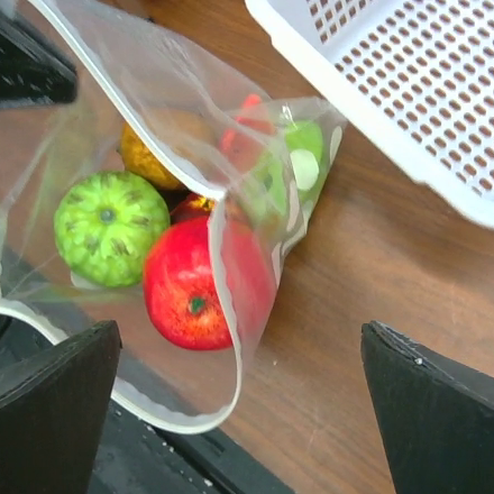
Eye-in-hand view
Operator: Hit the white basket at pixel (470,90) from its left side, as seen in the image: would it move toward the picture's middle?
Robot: no
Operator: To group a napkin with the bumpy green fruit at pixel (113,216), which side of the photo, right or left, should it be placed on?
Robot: left
